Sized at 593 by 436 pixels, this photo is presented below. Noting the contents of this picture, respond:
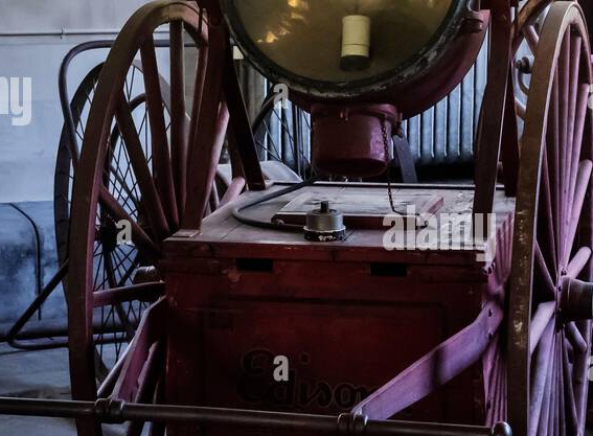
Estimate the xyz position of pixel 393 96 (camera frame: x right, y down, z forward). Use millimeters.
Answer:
(198, -247, 3168)

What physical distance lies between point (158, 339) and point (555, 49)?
3.23ft

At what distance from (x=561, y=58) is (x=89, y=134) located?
1026mm

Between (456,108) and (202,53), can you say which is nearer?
(202,53)

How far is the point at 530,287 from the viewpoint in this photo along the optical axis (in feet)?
9.34

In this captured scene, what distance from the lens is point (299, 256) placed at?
2.94m

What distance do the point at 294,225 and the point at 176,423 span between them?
1.64 feet

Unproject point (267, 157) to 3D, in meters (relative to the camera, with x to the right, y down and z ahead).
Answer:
(-0.12, -0.25, 6.40)

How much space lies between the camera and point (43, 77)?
640 centimetres

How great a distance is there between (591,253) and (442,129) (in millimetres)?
3386

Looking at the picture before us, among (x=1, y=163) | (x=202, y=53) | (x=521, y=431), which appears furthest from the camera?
(x=1, y=163)

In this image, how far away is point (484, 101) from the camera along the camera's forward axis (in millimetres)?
3118

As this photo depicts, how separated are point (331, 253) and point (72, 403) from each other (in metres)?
0.55

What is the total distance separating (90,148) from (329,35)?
537mm

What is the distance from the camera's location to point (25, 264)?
20.2ft

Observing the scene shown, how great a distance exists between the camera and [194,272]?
301 cm

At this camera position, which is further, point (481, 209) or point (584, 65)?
point (584, 65)

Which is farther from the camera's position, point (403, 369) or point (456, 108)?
point (456, 108)

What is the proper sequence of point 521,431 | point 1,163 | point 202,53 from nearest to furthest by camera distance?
1. point 521,431
2. point 202,53
3. point 1,163

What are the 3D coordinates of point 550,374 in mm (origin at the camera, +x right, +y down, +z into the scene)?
(543, 336, 3281)

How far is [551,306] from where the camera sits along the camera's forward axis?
320 centimetres

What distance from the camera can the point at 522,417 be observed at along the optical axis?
9.36 ft

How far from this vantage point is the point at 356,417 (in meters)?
2.50
